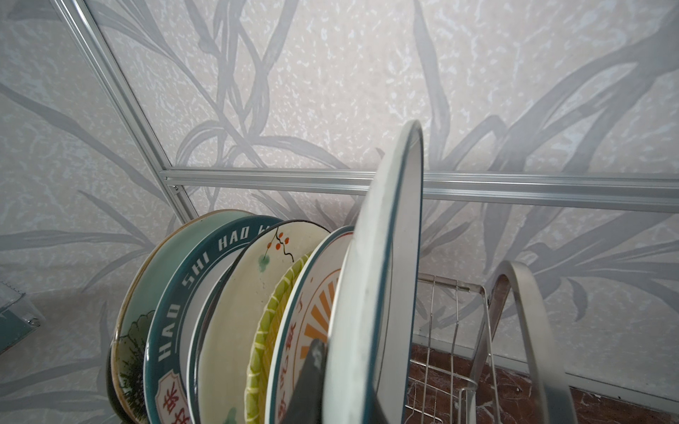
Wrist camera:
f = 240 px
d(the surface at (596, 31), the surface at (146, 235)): 81 cm.
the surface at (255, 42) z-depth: 36 cm.
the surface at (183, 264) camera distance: 18 cm.
